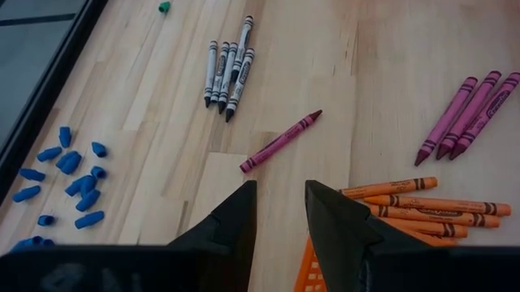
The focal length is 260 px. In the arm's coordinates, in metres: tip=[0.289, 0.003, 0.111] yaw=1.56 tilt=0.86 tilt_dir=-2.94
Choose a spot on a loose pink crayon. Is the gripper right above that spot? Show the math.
Loose pink crayon: pixel (279, 141)
Going straight down, the gripper lands at: (309, 237)
Error right in the image ≈ -0.019 m
Error up in the image ≈ 0.084 m
Image right, in the arm's axes = (cos(yaw), sin(yaw)) = (cos(1.56), sin(1.56)) = (0.011, 1.000)
Image up, in the arm's axes = (-sin(yaw), cos(yaw)) = (-1.000, 0.011)
Move = error right × image right + error up × image up = -0.019 × (0.011, 1.000) + 0.084 × (-1.000, 0.011) = (-0.084, -0.018) m
Target = tip + move = (0.289, 0.003) + (-0.084, -0.018) = (0.205, -0.015) m
Distance to move = √((-0.084)² + (-0.018)²) = 0.086 m
Lined up (within 0.02 m)? 0.086 ≥ 0.02, so no
